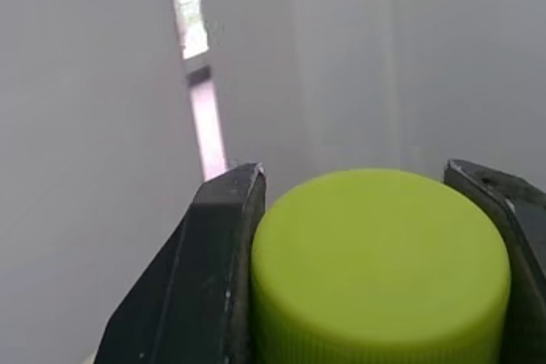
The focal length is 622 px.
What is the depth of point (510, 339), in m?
0.07
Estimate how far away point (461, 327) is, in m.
0.07
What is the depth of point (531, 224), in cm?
7.5
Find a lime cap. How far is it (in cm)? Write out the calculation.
Location: (378, 278)
Endpoints: (253, 313), (504, 313)
Size in pixels = 504 − 253 = 251 px
Physical size ≈ 2.8 cm
Distance from the camera = focal length × physical size / size in pixels = 622 × 2.8 / 251 = 6.9 cm
